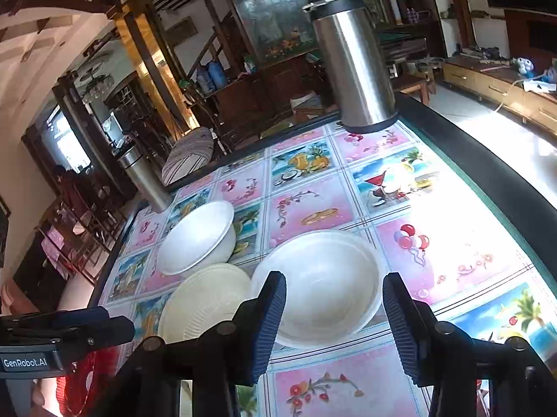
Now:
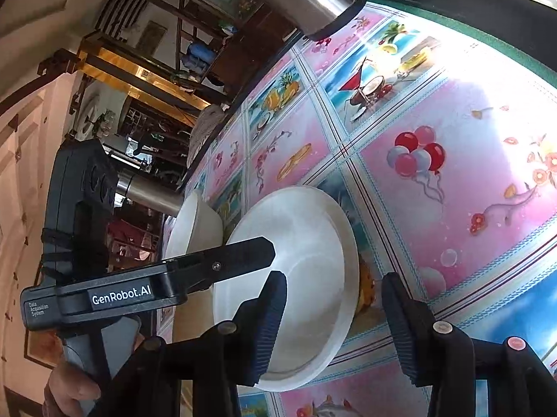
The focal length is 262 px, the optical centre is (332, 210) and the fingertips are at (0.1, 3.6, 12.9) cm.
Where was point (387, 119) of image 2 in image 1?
[398, 213]
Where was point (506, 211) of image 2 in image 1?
[457, 276]
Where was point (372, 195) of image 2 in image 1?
[380, 254]
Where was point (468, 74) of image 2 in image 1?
[454, 203]
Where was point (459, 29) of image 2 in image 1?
[457, 172]
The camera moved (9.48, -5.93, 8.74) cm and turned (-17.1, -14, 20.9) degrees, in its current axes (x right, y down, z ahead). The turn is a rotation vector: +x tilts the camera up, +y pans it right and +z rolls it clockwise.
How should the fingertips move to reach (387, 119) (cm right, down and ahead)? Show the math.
In image 1: (398, 213)
Lens distortion: small
Without the rotation = (398, 213) rotated by (17.1, 14, -20.9) degrees = (458, 89)
Disparity in x = 458 − 387 = 71 px
Pixels from centre = 458 − 332 = 126 px
Depth = (focal length × move right − pixels from centre × move ahead) ÷ disparity = (262 × 9.48 − 126 × 8.74) ÷ 71 = (2483.76 − 1101.24) ÷ 71 = 1382.52 ÷ 71 = 19.5 cm
Right of the camera ≈ 4.3 cm
Down from the camera ≈ -7.2 cm
Offset = (right, down, depth) − fingertips = (4.3, -7.2, 19.5) − (0.1, 3.6, 12.9) = (4.2, -10.8, 6.6) cm
Is that point where the fingertips would close? no
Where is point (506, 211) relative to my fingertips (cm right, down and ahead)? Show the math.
In image 1: (457, 276)
Lens distortion: noticeable, but triangulation still works here
Without the rotation = (457, 276) rotated by (17.1, 14, -20.9) degrees = (550, 132)
Disparity in y = 132 − 211 = -79 px
Pixels from centre = 132 − 210 = -78 px
Depth = (focal length × move down − pixels from centre × move ahead) ÷ disparity = (262 × (-5.93) − (-78) × 8.74) ÷ (-79) = (-1553.66 − (-681.72)) ÷ (-79) = -871.94 ÷ (-79) = 11.0 cm
Right of the camera ≈ 8.7 cm
Down from the camera ≈ 0.0 cm
Offset = (right, down, depth) − fingertips = (8.7, 0.0, 11.0) − (0.1, 3.6, 12.9) = (8.6, -3.6, -1.9) cm
Is that point where the fingertips would close? no
